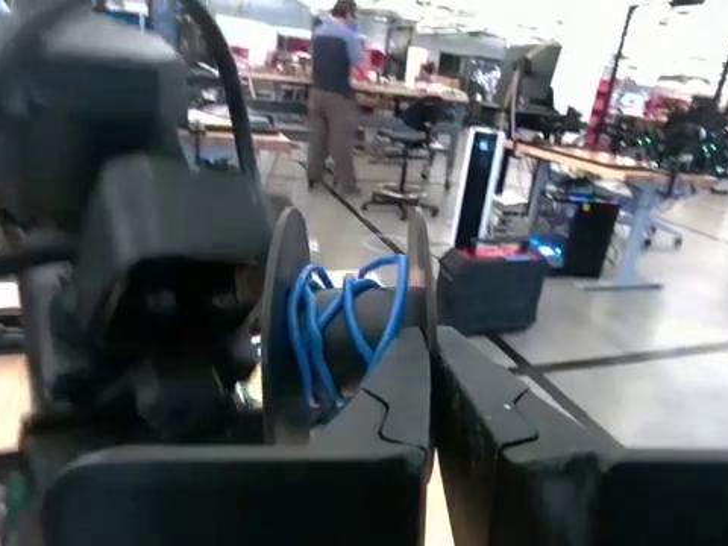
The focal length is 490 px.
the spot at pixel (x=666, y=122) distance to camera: 112.1 inches
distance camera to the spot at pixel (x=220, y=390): 6.4 inches
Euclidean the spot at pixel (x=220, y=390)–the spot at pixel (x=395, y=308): 3.0 inches
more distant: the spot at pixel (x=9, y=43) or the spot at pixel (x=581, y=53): the spot at pixel (x=581, y=53)
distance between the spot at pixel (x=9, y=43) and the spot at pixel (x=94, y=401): 4.5 inches
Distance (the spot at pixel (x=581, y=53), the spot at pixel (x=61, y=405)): 181.4 inches
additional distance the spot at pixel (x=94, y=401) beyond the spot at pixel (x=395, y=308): 1.5 inches
